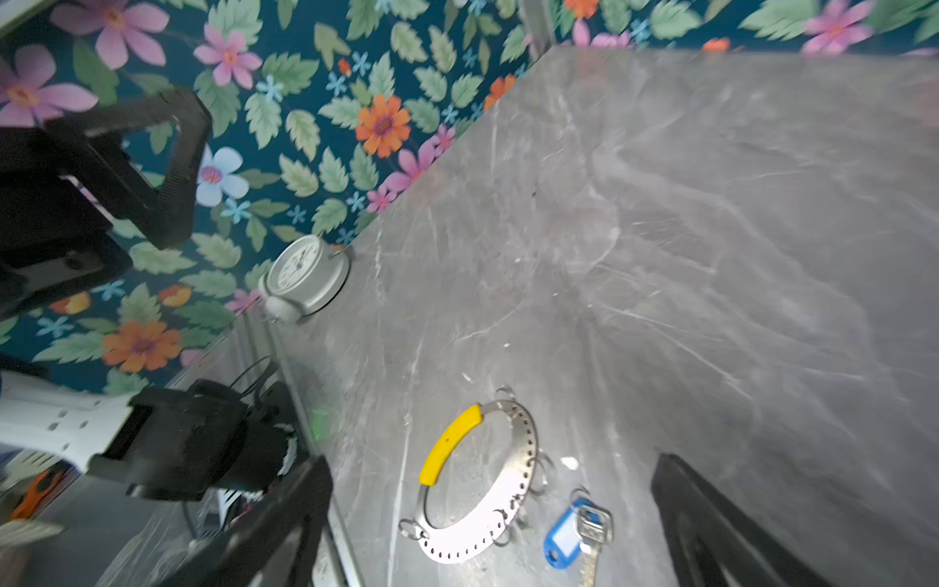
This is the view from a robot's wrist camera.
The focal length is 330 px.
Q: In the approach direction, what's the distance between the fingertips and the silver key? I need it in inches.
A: 3.1
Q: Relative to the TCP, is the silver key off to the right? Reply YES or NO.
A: YES.
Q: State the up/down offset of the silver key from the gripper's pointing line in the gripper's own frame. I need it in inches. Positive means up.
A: -6.6
